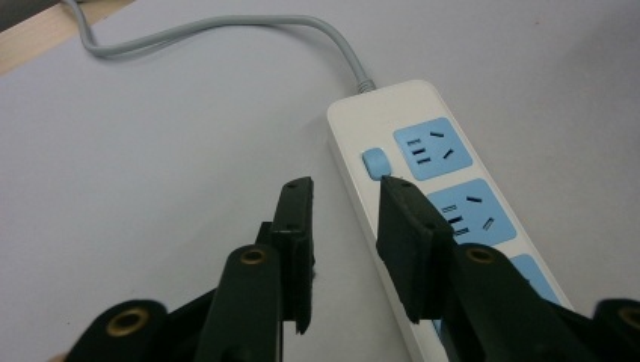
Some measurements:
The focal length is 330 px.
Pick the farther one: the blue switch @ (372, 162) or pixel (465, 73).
Pixel (465, 73).
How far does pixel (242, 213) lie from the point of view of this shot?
202 millimeters.
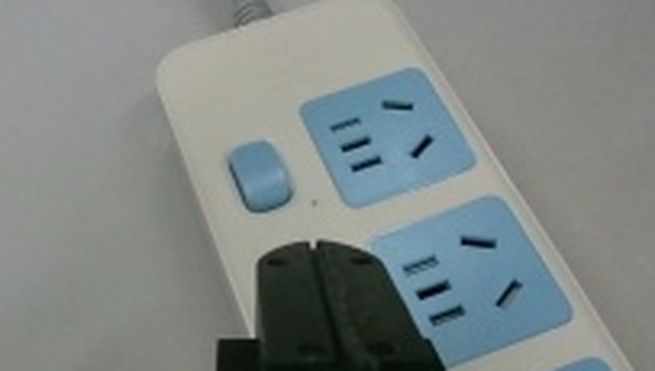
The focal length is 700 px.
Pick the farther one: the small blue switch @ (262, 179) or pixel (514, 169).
Pixel (514, 169).
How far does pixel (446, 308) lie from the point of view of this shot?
153 millimeters.
